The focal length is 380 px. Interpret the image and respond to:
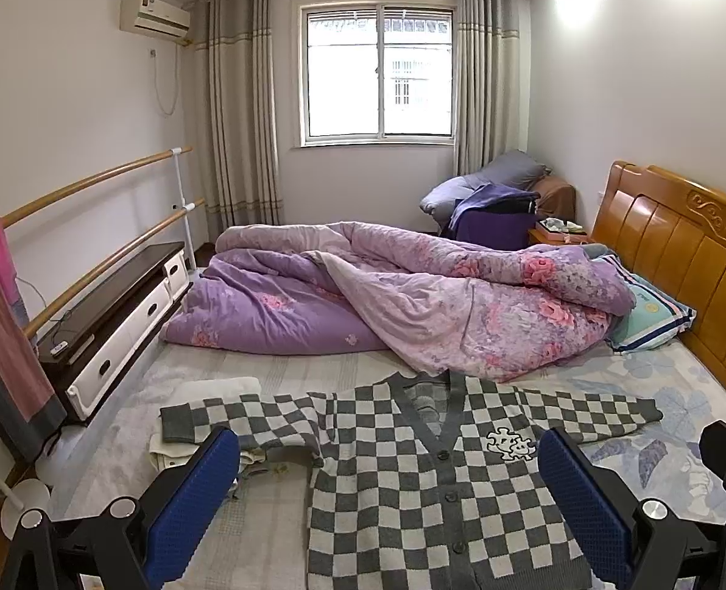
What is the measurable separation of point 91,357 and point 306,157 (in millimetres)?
2506

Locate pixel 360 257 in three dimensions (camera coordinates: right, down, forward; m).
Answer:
(-0.010, -0.165, 1.650)

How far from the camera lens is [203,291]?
1.342 meters

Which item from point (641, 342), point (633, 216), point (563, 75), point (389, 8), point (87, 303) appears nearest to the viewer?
point (641, 342)

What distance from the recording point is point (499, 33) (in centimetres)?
258.2

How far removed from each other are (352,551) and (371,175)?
3170 millimetres

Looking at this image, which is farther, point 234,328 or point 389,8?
point 389,8

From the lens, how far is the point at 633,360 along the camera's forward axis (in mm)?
1022

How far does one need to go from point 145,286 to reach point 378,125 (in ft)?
7.923

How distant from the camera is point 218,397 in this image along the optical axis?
80.4 centimetres

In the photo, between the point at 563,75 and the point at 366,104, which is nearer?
the point at 563,75

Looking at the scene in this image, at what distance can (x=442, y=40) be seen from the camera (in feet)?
9.400

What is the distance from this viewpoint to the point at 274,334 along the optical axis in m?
1.166

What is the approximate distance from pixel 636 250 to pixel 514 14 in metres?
2.601

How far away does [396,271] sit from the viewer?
154.8cm

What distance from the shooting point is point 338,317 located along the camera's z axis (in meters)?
1.198

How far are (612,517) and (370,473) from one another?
751 mm

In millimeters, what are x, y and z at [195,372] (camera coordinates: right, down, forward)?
(-530, 231, 1076)

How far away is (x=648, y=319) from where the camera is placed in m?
1.085

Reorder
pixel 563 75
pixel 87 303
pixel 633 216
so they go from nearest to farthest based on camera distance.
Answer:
pixel 633 216
pixel 87 303
pixel 563 75

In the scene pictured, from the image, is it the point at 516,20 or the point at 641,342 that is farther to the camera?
the point at 516,20

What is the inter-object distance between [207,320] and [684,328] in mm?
1762

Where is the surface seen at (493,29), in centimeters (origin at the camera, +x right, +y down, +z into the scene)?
(108.7, -239.7, 257.3)
